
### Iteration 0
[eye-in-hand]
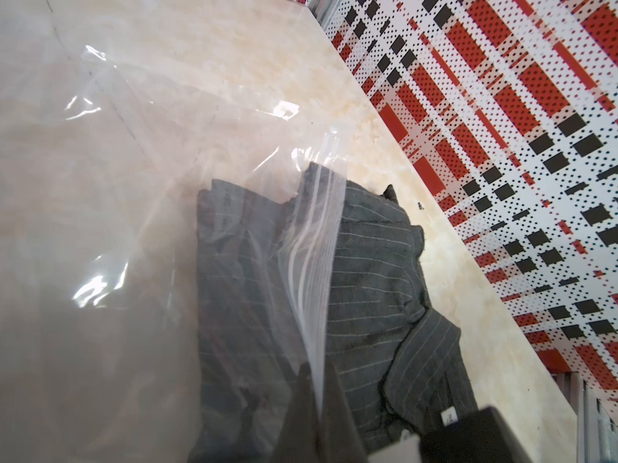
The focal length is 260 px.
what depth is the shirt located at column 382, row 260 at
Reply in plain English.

Approximately 9.2 in.


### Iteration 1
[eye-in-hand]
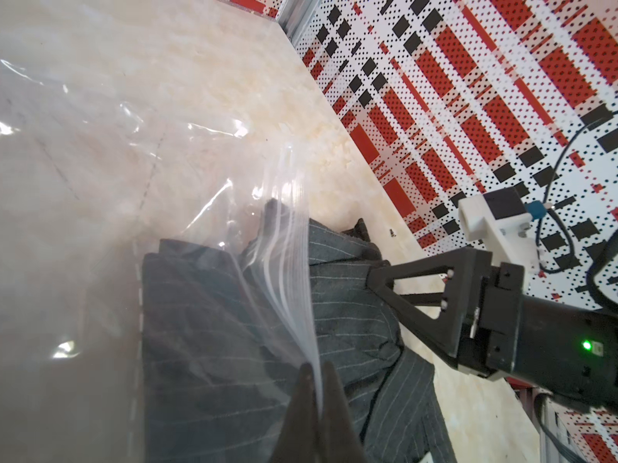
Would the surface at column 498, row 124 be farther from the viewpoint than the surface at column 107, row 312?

Yes


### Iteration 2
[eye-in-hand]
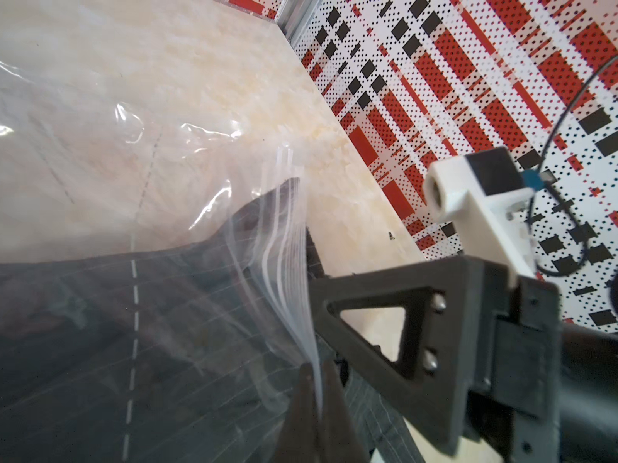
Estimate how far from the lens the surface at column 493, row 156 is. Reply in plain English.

About 5.9 in.

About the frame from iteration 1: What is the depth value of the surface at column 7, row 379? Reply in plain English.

About 4.5 in.

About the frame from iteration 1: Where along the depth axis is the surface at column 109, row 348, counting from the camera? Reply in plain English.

That's 5.4 in.

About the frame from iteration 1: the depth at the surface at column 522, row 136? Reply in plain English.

About 13.3 in from the camera.

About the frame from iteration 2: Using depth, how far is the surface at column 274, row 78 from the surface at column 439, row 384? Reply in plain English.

I get 14.4 in.

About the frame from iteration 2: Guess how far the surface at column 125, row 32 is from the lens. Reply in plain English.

Its depth is about 9.1 in.

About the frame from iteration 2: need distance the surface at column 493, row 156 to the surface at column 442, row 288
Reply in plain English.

3.8 in

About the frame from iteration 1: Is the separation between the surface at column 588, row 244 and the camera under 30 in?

Yes

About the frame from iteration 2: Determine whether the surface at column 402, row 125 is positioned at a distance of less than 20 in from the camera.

Yes

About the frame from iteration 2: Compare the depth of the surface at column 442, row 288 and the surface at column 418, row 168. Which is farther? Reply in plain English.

The surface at column 418, row 168.

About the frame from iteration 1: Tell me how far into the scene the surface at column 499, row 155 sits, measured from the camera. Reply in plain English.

Looks like 14.2 in.

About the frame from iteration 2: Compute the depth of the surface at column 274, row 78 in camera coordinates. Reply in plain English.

13.7 in.

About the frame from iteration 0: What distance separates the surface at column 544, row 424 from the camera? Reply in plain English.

11.6 in or so.

